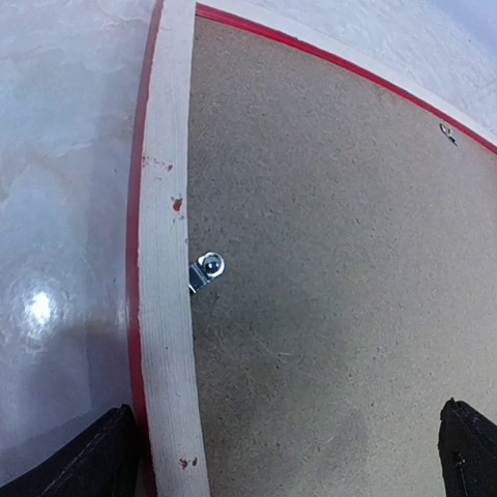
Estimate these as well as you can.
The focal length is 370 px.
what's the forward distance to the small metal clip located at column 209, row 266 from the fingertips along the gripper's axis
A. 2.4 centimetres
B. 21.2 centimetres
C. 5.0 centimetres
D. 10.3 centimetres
C. 5.0 centimetres
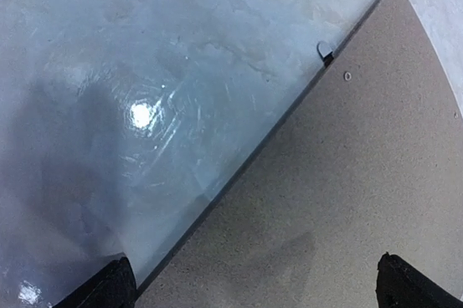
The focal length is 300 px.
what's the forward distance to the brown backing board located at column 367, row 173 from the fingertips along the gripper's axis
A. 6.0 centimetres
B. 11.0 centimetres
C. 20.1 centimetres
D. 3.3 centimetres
A. 6.0 centimetres
